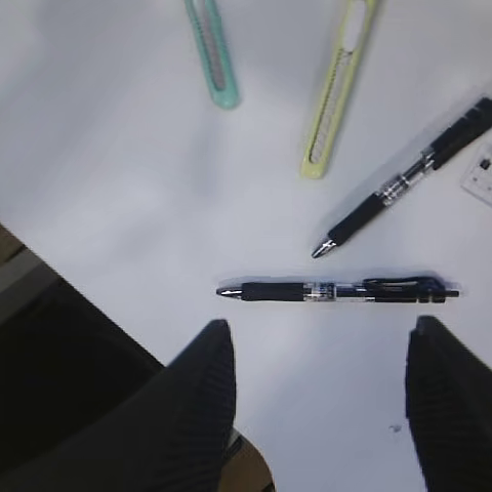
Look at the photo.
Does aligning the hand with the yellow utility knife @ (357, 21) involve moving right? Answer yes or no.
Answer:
Yes
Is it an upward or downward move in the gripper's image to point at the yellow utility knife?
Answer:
Up
